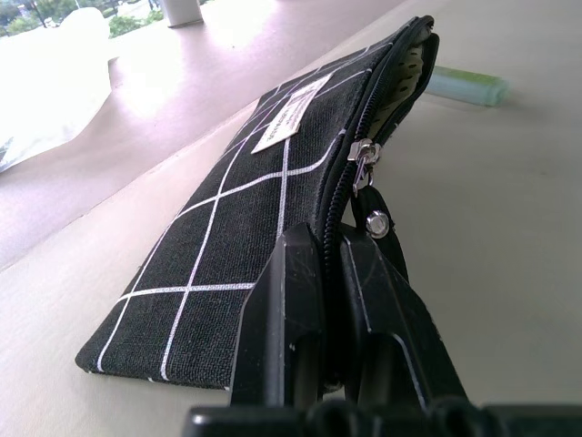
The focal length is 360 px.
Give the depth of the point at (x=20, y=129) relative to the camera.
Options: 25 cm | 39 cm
25 cm
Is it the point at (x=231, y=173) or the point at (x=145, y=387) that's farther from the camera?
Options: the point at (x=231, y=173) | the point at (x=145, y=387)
the point at (x=231, y=173)
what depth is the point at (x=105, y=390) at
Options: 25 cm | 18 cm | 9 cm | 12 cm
12 cm
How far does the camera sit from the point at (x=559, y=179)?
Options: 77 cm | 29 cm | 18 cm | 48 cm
18 cm
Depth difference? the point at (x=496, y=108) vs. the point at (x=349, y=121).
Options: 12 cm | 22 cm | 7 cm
12 cm
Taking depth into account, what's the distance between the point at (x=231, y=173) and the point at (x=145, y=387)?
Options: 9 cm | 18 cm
9 cm
